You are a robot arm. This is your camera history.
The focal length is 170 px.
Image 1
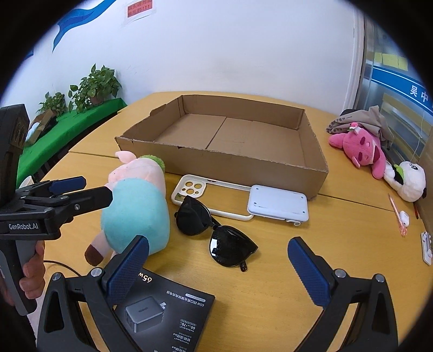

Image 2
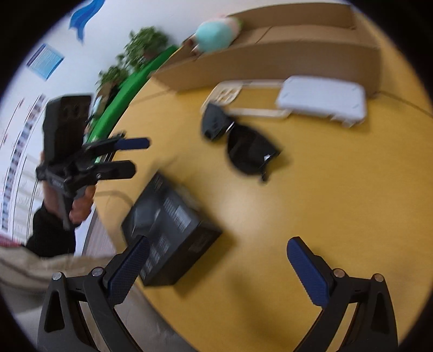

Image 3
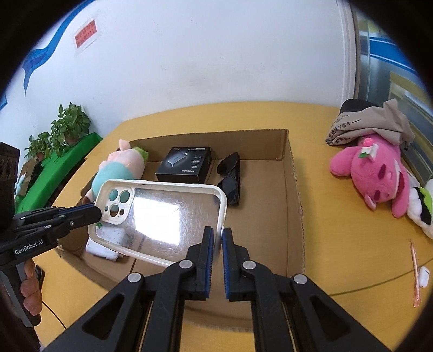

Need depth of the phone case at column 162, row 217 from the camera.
151 millimeters

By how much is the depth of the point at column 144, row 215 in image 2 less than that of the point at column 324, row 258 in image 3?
28 millimeters

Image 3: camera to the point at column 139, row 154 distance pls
380 millimeters

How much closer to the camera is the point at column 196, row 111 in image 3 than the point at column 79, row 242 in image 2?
1134 millimeters

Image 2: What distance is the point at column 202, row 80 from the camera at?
276 millimeters

